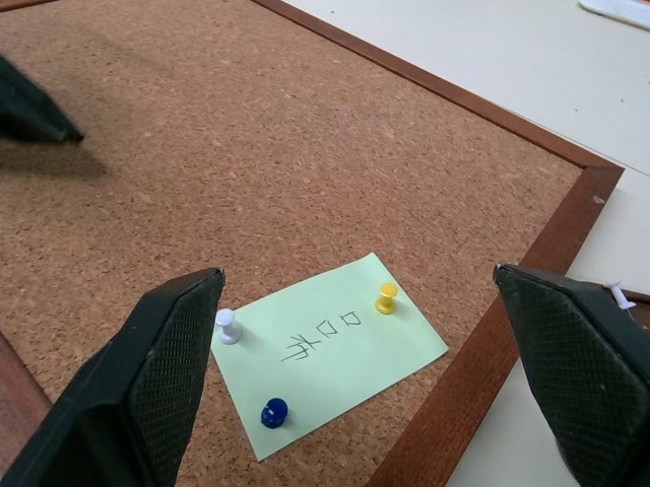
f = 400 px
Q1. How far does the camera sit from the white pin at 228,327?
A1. approx. 14 centimeters

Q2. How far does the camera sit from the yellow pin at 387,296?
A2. approx. 15 centimeters

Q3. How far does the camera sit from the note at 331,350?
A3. approx. 14 centimeters

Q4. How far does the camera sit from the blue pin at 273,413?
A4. approx. 12 centimeters

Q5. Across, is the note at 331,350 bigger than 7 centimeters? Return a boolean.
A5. false

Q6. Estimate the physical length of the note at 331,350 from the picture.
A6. approx. 7 centimeters

